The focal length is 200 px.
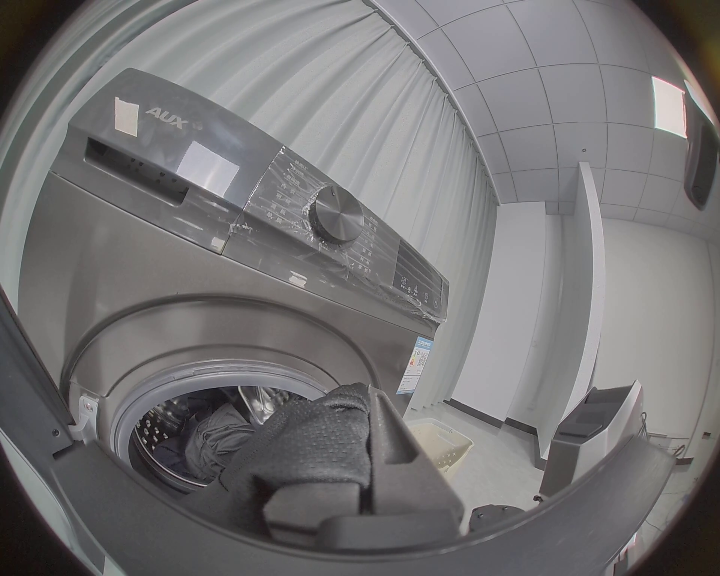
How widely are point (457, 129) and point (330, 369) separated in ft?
7.374

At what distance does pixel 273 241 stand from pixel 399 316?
0.648ft

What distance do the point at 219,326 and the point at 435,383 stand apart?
2.003 metres

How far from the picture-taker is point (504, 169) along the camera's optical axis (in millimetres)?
1848

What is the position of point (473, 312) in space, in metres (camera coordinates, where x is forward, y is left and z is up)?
(2.072, -1.345, -0.293)

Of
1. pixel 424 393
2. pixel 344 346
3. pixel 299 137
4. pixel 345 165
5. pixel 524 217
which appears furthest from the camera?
pixel 524 217

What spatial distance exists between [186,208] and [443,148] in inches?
69.96

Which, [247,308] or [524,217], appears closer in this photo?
[247,308]

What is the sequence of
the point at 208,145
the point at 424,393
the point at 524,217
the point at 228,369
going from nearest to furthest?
the point at 208,145, the point at 228,369, the point at 424,393, the point at 524,217

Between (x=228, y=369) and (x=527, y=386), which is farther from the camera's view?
(x=527, y=386)

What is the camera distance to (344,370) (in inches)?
9.46

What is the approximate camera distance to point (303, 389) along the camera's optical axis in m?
0.203

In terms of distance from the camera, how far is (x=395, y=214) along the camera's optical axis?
1.013 m

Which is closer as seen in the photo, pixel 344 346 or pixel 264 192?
pixel 264 192

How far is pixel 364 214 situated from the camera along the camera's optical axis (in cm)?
22.5

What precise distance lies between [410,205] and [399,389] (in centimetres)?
103.9

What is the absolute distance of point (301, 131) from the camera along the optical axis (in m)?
0.638

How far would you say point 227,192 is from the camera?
125 millimetres

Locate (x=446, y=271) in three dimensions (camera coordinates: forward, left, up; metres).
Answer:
(1.470, -0.692, 0.130)

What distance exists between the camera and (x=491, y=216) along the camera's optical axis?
2239 mm

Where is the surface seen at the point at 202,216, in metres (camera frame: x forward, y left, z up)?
(0.120, 0.121, 0.055)

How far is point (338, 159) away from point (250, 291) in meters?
0.829

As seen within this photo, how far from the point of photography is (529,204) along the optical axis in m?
2.095
